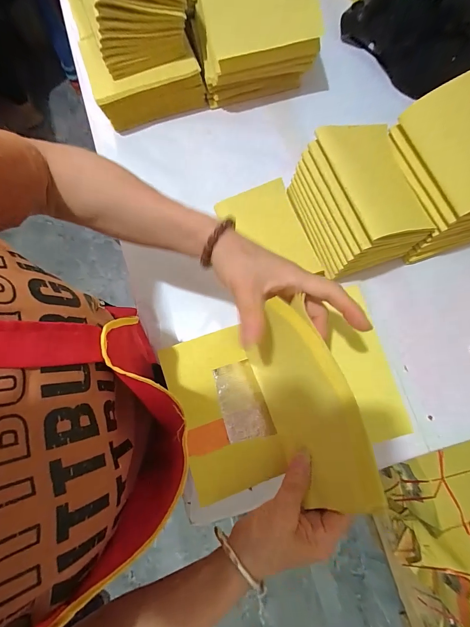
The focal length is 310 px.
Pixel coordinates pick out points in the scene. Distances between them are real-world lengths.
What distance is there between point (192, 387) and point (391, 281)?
339mm

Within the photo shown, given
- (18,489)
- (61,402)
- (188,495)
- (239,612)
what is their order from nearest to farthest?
1. (18,489)
2. (61,402)
3. (188,495)
4. (239,612)

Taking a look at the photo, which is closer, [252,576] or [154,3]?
[252,576]

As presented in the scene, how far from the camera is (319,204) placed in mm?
437

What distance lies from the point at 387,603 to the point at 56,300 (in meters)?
1.574

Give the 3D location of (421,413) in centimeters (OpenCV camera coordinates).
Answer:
(25.2, 13.6, 42.5)

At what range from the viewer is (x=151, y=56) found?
465mm

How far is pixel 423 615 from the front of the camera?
1.008m

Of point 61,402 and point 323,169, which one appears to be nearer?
point 61,402

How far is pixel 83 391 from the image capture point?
188 millimetres

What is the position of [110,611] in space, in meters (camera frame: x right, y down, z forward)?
(-0.109, 0.262, 0.261)

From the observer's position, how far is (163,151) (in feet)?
1.792

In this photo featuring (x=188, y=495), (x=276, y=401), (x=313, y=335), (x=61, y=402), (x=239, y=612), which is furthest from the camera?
(x=239, y=612)

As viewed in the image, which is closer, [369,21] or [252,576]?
[252,576]

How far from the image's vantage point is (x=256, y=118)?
1.772 feet

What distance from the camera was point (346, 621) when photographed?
109.9cm

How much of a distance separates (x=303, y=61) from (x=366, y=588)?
159.0 cm

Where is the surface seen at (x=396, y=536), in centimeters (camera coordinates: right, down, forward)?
(56.1, 78.0, 107.8)

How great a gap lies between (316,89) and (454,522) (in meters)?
1.029

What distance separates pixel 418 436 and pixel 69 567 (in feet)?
1.389

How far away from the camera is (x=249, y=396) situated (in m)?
0.328

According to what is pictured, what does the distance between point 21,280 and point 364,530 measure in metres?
1.401

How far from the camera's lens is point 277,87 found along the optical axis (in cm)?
53.4
